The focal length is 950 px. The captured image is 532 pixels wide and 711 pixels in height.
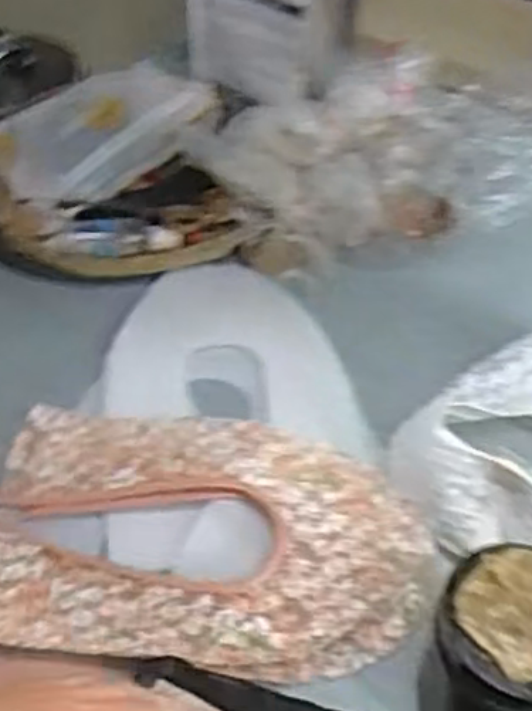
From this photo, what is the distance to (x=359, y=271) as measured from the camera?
2.975ft

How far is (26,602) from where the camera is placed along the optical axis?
644mm

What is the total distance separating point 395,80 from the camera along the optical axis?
3.086 feet

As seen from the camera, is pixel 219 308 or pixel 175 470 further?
pixel 219 308

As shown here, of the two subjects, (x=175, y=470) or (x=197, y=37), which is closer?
(x=175, y=470)

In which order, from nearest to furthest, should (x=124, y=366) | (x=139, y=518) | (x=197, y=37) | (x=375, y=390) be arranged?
(x=139, y=518)
(x=124, y=366)
(x=375, y=390)
(x=197, y=37)

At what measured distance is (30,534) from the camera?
0.69 metres

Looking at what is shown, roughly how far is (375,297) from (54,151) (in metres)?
0.35

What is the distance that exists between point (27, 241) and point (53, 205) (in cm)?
5.8

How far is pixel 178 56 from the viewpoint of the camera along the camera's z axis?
109.8 cm

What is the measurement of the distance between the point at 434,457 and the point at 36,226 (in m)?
0.44

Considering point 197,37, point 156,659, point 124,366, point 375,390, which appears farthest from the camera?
point 197,37

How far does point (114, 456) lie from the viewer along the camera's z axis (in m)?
0.73

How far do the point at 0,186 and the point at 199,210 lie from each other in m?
0.20

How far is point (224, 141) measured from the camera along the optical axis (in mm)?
864

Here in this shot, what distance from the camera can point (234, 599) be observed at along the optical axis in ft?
2.12

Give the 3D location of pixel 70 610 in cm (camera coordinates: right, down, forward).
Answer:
(-13.0, 16.9, 64.1)

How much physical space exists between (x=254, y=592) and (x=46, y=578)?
144 millimetres

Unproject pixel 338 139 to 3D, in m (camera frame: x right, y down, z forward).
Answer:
(0.065, -0.194, 0.842)

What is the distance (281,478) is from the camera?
2.281 feet

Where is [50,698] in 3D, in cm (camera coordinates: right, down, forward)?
(-11.4, 18.0, 51.2)

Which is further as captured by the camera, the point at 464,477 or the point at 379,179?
the point at 379,179

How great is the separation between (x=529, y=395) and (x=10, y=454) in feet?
1.33
